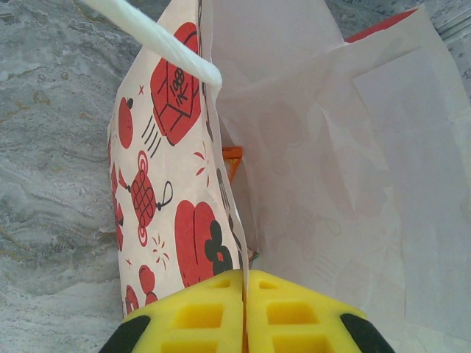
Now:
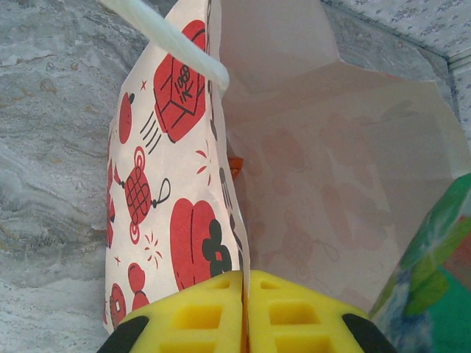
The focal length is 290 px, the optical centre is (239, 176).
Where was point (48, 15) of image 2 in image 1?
[34, 28]
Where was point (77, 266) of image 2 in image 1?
[89, 270]
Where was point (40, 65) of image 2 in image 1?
[31, 78]
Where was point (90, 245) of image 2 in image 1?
[100, 248]
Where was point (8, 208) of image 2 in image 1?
[16, 219]
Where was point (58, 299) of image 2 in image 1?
[74, 304]
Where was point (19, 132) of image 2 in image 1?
[18, 144]
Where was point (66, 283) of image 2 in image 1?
[80, 287]
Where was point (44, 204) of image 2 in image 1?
[50, 212]
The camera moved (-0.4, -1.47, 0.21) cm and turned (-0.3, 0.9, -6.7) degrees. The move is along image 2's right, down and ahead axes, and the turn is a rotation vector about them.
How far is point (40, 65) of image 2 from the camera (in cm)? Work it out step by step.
Same point in image 1: (31, 78)
Lens distortion: small
Corrected for the turn = (31, 78) rotated by (0.3, -0.9, 6.7) degrees = (37, 51)
Parallax in y = 51 − 65 = -14 px
Pixels from centre = 51 − 176 = -125 px
Depth = (focal length × move down − pixels from centre × move ahead) / parallax = (290 × (-1.47) − (-125) × 0.21) / (-14) = (-426.3 − (-26.25)) / (-14) = -400.05 / (-14) = 28.6 cm
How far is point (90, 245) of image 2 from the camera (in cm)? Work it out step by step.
Same point in image 1: (100, 248)
Lens distortion: small
Corrected for the turn = (100, 248) rotated by (0.3, -0.9, 6.7) degrees = (87, 230)
Parallax in y = 230 − 245 = -15 px
Pixels from centre = 230 − 176 = 54 px
Depth = (focal length × move down − pixels from centre × move ahead) / parallax = (290 × (-1.47) − 54 × 0.21) / (-15) = (-426.3 − 11.34) / (-15) = -437.64 / (-15) = 29.2 cm
